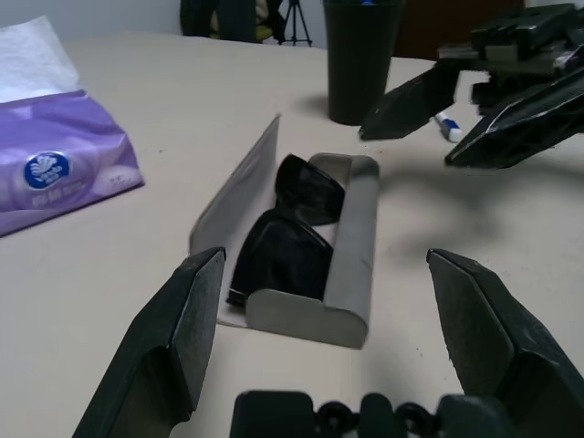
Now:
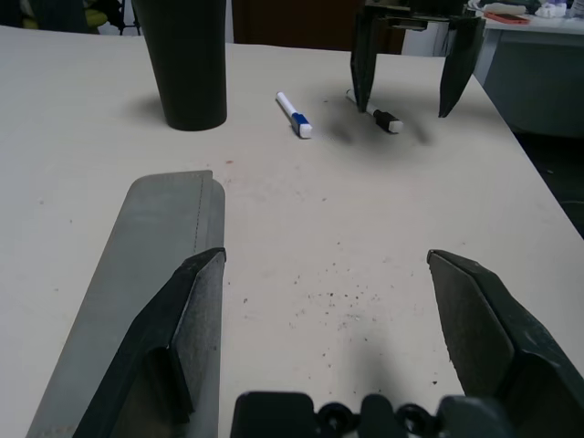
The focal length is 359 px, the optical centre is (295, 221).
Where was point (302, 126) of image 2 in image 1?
[452, 130]
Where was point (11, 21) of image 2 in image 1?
[202, 34]
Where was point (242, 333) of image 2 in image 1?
[385, 278]
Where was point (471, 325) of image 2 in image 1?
on the gripper
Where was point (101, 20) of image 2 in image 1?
[267, 34]
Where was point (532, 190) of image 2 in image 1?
out of view
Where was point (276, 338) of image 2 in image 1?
[413, 287]
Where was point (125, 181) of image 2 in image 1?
hidden
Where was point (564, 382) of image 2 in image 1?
on the gripper
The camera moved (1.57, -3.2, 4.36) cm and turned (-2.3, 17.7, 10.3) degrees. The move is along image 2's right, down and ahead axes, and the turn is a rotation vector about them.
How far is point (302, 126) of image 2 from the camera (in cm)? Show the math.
In image 1: (452, 130)
Lens distortion: small
With the camera's turn undone = (452, 130) rotated by (2.3, -17.7, -10.3) degrees = (315, 106)
Shift in y = 106 - 126 = -20 px
Pixels from centre = 106 - 221 = -115 px
Depth = (focal length * move down - pixels from centre * move ahead) / shift = (359 * (-3.2) - (-115) * 4.36) / (-20) = (-1148.8 - (-501.4)) / (-20) = -647.4 / (-20) = 32.4 cm
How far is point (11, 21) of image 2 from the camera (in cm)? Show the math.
In image 1: (202, 34)
Lens distortion: too large to triangulate
Estimated depth ≈ 127.6 cm
